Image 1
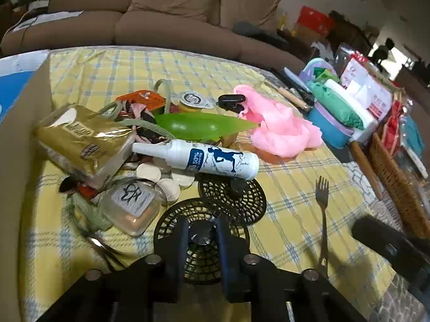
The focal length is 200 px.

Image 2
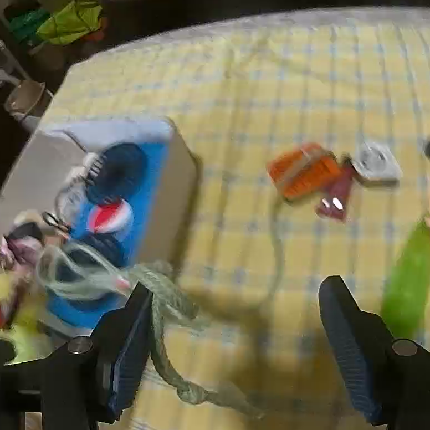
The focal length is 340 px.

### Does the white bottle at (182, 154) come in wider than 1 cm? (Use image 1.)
Yes

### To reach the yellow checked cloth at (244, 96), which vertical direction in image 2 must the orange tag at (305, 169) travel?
Up

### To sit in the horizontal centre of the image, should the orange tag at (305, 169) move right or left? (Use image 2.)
Left

